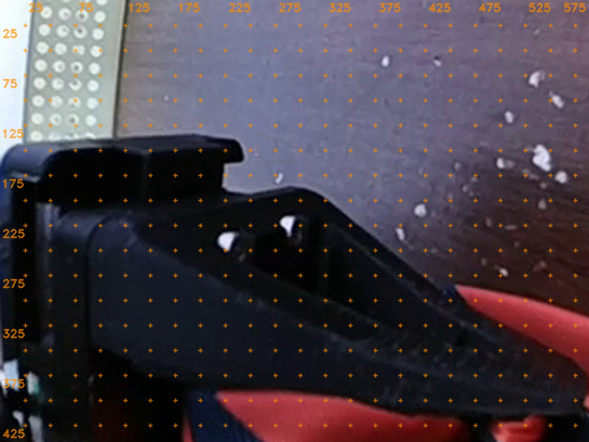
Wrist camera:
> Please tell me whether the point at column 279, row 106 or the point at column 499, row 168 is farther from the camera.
The point at column 279, row 106.
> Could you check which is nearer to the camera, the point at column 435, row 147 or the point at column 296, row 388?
The point at column 296, row 388.
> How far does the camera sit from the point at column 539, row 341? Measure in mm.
106 mm.
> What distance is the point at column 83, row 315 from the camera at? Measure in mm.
100 mm.
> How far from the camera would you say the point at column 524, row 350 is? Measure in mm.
100 mm.
